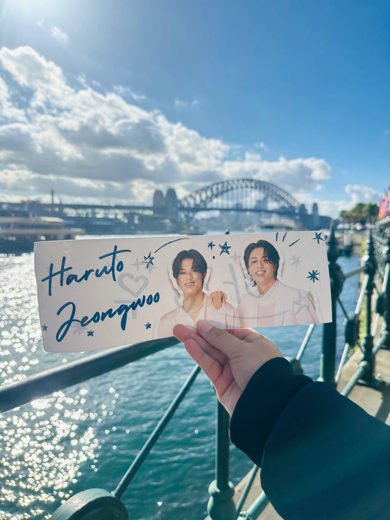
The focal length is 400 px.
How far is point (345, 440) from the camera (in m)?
0.325
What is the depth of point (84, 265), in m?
0.390
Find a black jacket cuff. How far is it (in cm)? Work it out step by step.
Position in the image: (263, 405)
Endpoints: (240, 449), (287, 361)
Apparent size = sqrt((287 - 240)^2 + (449 - 361)^2) = 100 px
Real size: about 9.1 cm
Distance from the camera = focal length * real size / apparent size = 400 * 9.1 / 100 = 36.4 cm
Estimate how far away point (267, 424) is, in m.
0.353
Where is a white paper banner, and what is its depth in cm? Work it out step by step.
Position in the image: (177, 285)
Endpoints: (38, 296), (327, 273)
Apparent size = sqrt((327 - 38)^2 + (296 - 273)^2) = 290 px
Real size: about 30.3 cm
Distance from the camera = focal length * real size / apparent size = 400 * 30.3 / 290 = 41.8 cm
